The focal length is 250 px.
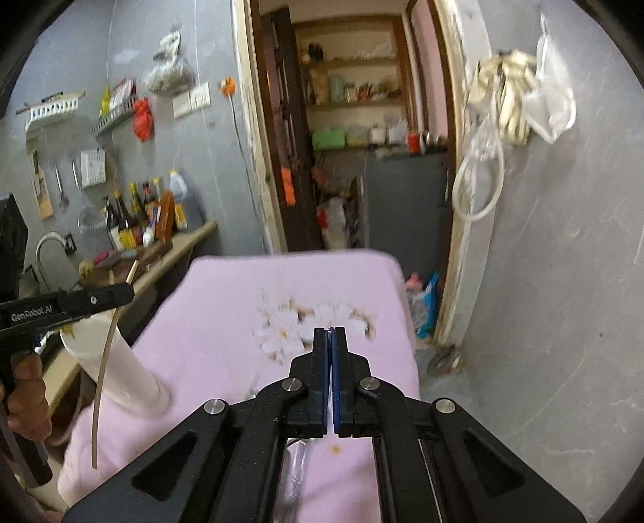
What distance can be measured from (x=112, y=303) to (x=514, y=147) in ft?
2.893

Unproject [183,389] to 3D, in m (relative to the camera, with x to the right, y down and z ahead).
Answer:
(-0.198, 0.166, 0.280)

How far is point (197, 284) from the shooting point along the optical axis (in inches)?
19.88

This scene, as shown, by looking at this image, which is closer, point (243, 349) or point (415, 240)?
point (243, 349)

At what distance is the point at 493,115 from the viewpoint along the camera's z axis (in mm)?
436

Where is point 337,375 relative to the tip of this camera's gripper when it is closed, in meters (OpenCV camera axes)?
(0.004, 0.000, -0.046)

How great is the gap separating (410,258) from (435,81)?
3.734 feet

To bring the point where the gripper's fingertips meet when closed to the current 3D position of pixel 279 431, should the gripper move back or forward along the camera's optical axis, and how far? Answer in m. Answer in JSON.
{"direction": "back", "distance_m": 0.071}

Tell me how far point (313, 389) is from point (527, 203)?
744 mm

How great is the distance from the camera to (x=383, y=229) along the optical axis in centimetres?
121.4

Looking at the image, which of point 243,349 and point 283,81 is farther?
point 283,81

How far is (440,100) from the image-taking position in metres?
1.082

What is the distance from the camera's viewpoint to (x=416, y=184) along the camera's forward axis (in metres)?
1.076

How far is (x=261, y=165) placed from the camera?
780 mm

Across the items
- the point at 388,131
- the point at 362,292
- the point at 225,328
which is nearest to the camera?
the point at 225,328

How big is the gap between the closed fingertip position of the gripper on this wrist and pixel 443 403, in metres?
0.076

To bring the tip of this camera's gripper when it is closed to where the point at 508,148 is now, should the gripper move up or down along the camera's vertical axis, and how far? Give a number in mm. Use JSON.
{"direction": "up", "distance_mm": 394}

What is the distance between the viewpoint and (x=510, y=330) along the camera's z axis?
0.609m

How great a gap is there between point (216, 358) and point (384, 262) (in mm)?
357

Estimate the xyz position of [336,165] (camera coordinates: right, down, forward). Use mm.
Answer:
(105, -863, 1876)

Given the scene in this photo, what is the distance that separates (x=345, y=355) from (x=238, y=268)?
1.603 feet

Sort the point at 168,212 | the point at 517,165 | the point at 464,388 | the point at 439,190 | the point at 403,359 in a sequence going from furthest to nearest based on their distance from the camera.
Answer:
the point at 439,190
the point at 464,388
the point at 168,212
the point at 517,165
the point at 403,359

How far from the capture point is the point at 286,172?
4.953ft

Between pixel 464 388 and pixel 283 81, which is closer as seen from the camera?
pixel 464 388

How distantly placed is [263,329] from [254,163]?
2.059 ft

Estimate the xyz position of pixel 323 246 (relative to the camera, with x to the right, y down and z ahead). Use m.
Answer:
(0.001, -0.192, 1.879)

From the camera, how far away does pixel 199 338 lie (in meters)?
0.368
